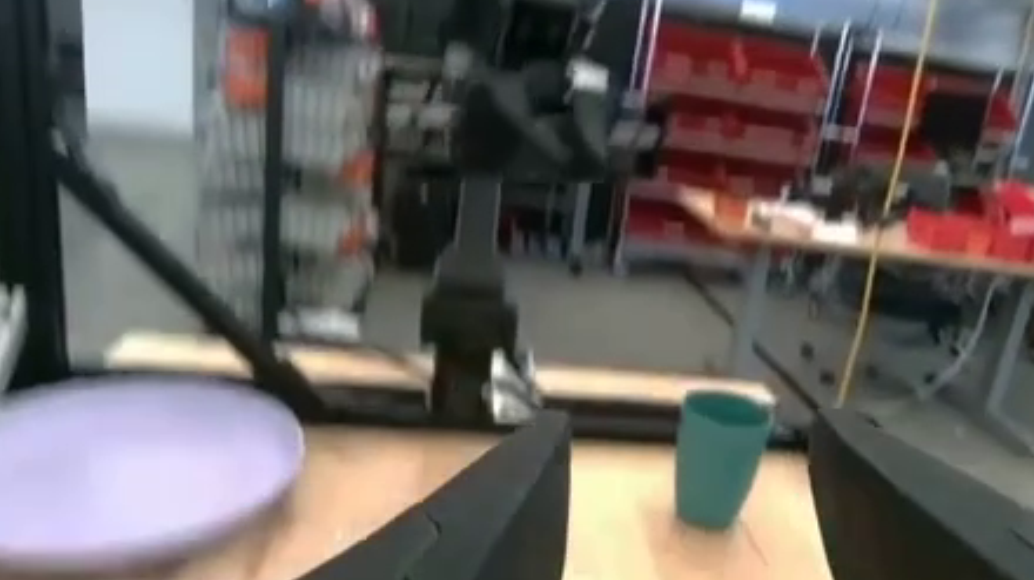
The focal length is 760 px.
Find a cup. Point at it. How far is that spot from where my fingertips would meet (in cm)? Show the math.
Where the fingertips would meet: pixel (688, 438), depth ≈ 10.9 cm
Cup: pixel (717, 459), depth ≈ 61.3 cm
Ahead = object depth − fingertip depth = 61.3 − 10.9 = 50.4 cm
Right of the fingertips ≈ 7.3 cm
Down from the fingertips ≈ 10.3 cm
Distance = √(ahead² + right² + down²) = √(50.4² + 7.3² + 10.3²) = 52.0 cm
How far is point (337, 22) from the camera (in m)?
2.595
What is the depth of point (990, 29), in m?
4.979
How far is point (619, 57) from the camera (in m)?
4.609
